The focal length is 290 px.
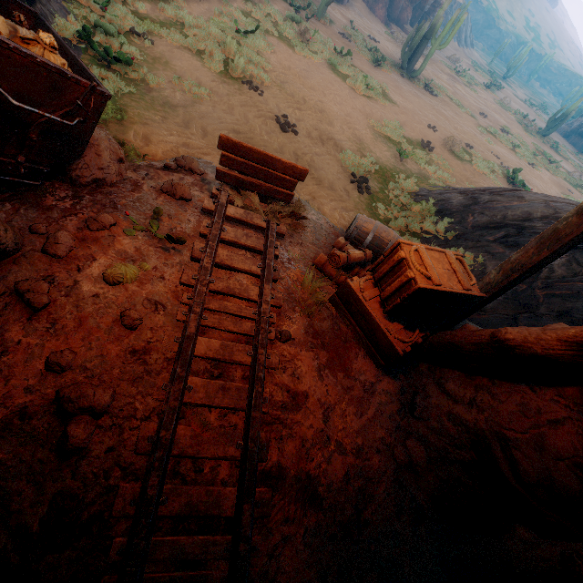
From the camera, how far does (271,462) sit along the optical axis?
8.49 ft

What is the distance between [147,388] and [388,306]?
2586 millimetres

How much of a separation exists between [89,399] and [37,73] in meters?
2.73

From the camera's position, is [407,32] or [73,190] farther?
[407,32]

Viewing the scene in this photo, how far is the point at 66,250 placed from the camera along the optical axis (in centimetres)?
277

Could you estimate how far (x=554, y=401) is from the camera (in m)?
2.52

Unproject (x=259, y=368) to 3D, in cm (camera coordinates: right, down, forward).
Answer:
(-32, 76, 288)

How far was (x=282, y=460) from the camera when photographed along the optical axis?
8.62 ft

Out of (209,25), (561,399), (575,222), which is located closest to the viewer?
(561,399)

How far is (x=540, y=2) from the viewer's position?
6750 cm

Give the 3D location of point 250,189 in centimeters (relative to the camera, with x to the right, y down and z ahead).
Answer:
(-57, -143, 410)

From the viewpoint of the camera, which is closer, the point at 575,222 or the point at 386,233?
the point at 575,222

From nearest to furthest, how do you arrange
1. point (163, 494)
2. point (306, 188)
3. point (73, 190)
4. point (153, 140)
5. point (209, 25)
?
point (163, 494) → point (73, 190) → point (153, 140) → point (306, 188) → point (209, 25)

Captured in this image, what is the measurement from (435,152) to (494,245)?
6917 mm

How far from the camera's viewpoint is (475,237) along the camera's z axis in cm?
563

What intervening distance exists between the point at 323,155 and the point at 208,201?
13.9 feet

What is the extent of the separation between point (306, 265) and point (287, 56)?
30.9ft

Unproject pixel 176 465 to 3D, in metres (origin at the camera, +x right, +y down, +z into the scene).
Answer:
(-0.93, 1.40, 2.35)

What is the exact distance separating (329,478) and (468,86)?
95.4ft

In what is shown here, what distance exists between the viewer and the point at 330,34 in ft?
45.2

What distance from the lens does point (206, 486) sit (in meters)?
2.31

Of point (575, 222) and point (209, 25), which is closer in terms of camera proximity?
point (575, 222)

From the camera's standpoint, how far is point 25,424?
207cm
